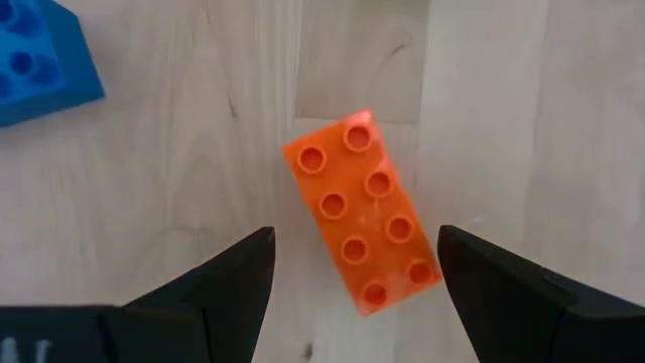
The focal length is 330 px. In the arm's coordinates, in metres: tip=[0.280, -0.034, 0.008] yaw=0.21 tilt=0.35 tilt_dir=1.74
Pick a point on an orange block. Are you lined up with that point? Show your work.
Orange block: at (362, 212)
Where the gripper would land: (355, 239)
Gap right in the image ≈ 0.001 m
Gap up in the image ≈ 0.009 m
Image right, in the arm's axes = (cos(yaw), sin(yaw)) = (cos(0.21), sin(0.21)) = (0.978, 0.208)
Image up, in the arm's axes = (-sin(yaw), cos(yaw)) = (-0.208, 0.978)
Move = gap right × image right + gap up × image up = 0.001 × (0.978, 0.208) + 0.009 × (-0.208, 0.978) = (-0.001, 0.009) m
New position = tip + move = (0.280, -0.034) + (-0.001, 0.009) = (0.279, -0.025) m
Length of the move = √((-0.001)² + 0.009²) = 0.009 m
Lined up (within 0.02 m)? 0.009 < 0.02, so yes
